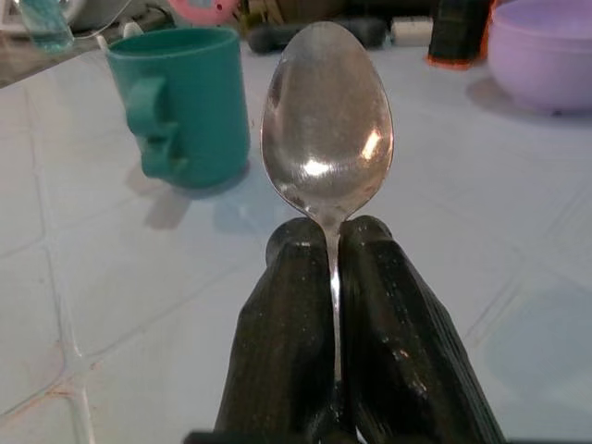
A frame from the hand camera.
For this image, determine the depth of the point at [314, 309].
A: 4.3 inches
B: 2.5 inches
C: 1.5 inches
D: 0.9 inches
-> B
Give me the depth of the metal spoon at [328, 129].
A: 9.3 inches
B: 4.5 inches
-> B
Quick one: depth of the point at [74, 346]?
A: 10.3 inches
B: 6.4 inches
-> B
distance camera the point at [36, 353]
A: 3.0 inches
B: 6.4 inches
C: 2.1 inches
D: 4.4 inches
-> B
